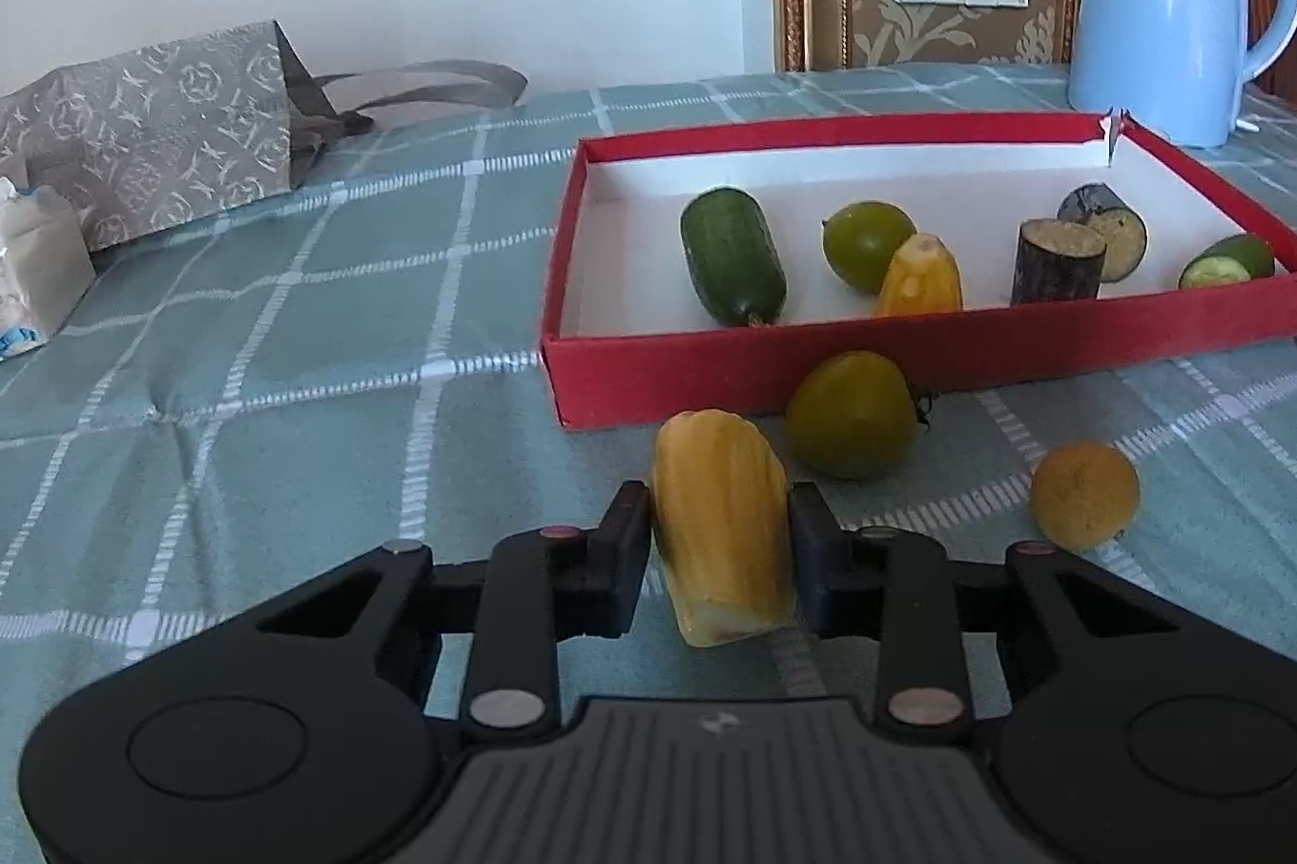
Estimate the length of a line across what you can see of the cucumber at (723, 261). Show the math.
True span ≈ 3.2 cm
Endpoints: (689, 273), (774, 245)
Span in the image = √((774 − 689)² + (273 − 245)²) = 89 px
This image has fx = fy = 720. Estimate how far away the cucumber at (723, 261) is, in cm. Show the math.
Distance from the camera = focal length × true span / span in the image = 720 × 3.2 / 89 = 25.9 cm
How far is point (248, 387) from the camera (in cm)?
23.6
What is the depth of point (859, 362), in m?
0.189
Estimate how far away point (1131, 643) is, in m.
0.063
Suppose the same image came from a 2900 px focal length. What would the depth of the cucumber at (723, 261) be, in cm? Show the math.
Distance from the camera = focal length × true span / span in the image = 2900 × 3.2 / 89 = 104.3 cm
